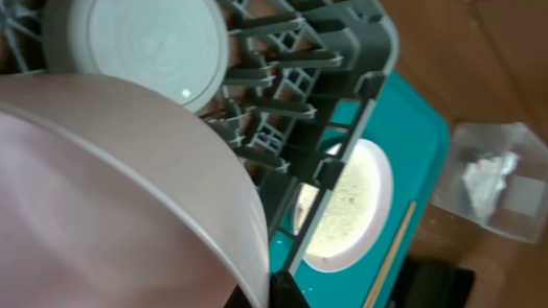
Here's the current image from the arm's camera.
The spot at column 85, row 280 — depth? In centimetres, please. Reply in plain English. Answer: Approximately 13.7 centimeters.
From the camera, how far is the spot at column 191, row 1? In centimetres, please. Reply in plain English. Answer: I'd estimate 21.3 centimeters.
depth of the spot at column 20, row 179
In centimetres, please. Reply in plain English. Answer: 12.1 centimeters or so.
